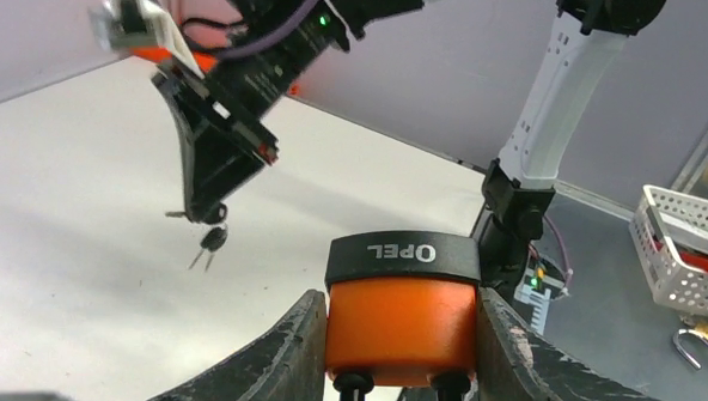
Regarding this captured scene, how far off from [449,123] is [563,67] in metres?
0.46

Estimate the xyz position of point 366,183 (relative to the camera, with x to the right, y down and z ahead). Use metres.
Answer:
(0.022, -0.025, 0.818)

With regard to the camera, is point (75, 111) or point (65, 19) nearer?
point (75, 111)

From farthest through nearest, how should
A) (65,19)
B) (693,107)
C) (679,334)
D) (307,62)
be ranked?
(65,19) > (693,107) > (679,334) > (307,62)

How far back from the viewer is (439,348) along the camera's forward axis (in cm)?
13.0

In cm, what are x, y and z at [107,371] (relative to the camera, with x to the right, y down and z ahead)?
(-22.7, 15.9, 49.3)

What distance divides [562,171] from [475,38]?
289mm

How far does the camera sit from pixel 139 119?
2.786ft

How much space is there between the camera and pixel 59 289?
56.2cm

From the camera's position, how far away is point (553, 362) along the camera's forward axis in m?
0.09

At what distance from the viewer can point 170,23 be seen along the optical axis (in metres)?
0.39

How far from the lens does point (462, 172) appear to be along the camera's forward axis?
2.926ft

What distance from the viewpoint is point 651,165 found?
856 mm

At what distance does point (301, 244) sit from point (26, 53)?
1.800ft

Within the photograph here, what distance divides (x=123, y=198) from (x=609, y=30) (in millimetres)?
601

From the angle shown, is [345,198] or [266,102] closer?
[266,102]

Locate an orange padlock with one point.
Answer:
(402, 328)

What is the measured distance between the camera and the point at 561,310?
2.141 feet
